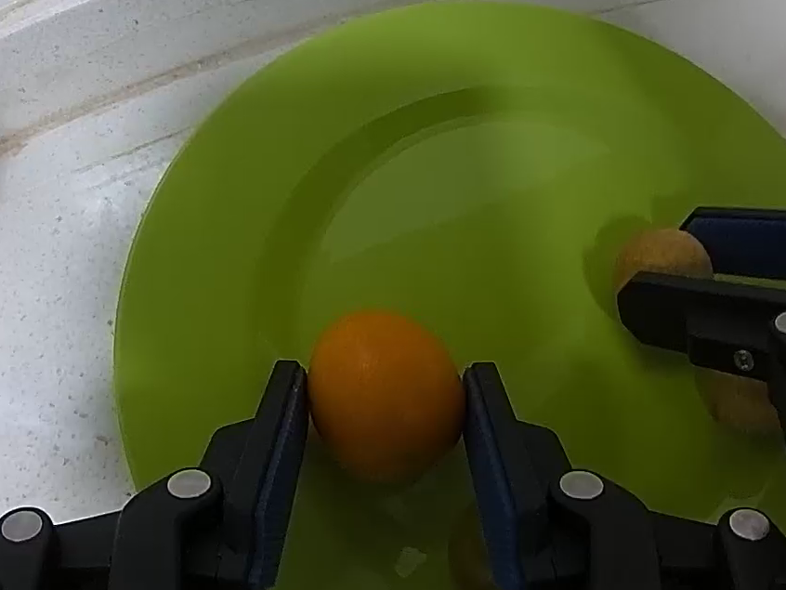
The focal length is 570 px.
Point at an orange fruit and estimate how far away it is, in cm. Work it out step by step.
Location: (383, 380)
Edge pixels: (335, 321), (430, 464)
Size in pixels = sqrt((430 - 335)**2 + (464 - 321)**2) = 172 px
Real size ~ 3.5 cm
Depth = focal length * real size / size in pixels = 570 * 3.5 / 172 = 11.6 cm
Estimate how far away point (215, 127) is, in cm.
15.5
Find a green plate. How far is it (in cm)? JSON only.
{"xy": [455, 166], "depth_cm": 17.0}
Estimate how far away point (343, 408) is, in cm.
10.6
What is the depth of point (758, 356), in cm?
9.2
